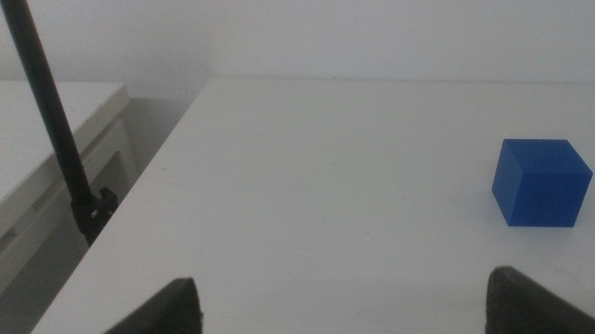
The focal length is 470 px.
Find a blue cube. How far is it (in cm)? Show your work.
Position in the image: (543, 171)
Edge pixels: (494, 181), (588, 184)
Span in pixels = √((588 − 494)² + (184 − 181)²) = 94 px
True span ≈ 7.0 cm
Distance = focal length × true span ÷ span in pixels = 470 × 7.0 ÷ 94 = 35.0 cm
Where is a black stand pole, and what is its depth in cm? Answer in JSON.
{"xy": [93, 209], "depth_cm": 46.1}
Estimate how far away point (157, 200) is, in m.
0.393
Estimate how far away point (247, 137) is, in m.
0.489
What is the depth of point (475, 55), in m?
0.593
